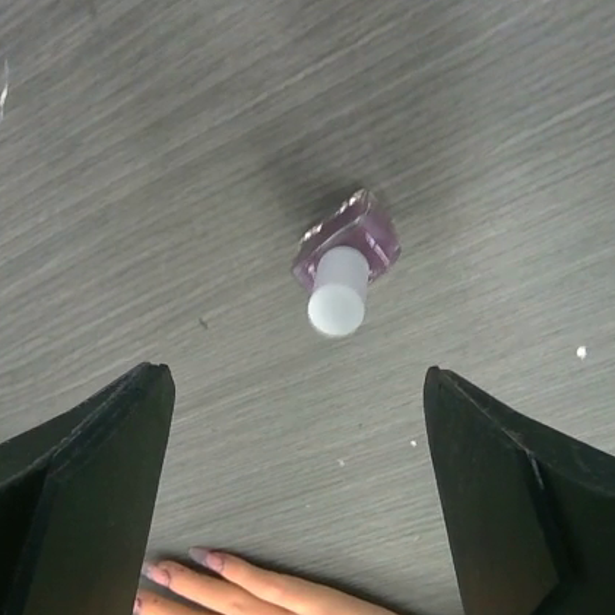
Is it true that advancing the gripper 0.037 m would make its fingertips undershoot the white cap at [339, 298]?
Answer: No.
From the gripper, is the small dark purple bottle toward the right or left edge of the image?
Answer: Right.
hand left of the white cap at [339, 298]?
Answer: Yes.
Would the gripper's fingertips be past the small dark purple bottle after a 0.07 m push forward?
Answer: Yes.
